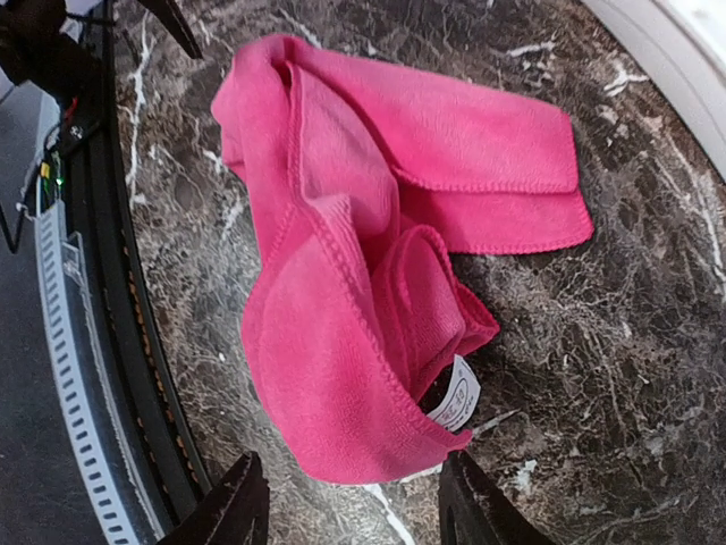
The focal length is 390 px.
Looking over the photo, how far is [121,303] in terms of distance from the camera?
0.819 feet

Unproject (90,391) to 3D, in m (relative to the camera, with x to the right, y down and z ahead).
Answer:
(-0.198, 0.089, 0.239)

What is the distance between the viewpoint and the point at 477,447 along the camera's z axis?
179mm

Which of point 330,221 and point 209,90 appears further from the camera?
point 209,90

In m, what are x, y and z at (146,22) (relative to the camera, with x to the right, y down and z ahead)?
(-0.233, -0.284, 0.335)

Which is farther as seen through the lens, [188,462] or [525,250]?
[188,462]

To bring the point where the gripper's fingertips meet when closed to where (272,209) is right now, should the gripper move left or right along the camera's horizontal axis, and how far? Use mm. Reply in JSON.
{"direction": "left", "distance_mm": 41}

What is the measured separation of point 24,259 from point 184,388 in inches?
9.71

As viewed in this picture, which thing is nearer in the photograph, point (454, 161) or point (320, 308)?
point (320, 308)

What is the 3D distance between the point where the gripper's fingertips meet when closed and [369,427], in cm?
3.9

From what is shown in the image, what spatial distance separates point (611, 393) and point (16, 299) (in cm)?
48.4

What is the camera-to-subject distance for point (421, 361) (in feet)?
0.475

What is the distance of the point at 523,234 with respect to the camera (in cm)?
19.0

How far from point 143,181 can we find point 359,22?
0.684ft

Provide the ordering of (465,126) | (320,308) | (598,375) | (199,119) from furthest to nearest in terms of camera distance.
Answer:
(199,119) → (465,126) → (598,375) → (320,308)

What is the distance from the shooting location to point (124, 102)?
11.94 inches

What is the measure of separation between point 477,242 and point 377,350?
10.0 cm

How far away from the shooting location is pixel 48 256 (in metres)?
0.282

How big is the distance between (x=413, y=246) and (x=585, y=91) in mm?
175

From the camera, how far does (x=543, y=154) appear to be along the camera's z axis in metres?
0.185

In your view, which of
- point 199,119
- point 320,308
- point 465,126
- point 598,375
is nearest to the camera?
point 320,308

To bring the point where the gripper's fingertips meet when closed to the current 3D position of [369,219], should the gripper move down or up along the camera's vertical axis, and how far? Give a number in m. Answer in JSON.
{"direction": "up", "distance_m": 0.074}

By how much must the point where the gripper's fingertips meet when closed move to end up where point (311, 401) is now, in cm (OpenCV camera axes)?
(-1.5, -0.6, 4.1)

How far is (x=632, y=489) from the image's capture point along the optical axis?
15.1 cm

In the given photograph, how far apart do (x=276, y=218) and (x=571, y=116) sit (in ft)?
0.624

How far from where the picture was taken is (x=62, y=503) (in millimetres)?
225

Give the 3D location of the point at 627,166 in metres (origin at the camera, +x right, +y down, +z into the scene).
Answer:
(0.167, -0.065, 0.190)
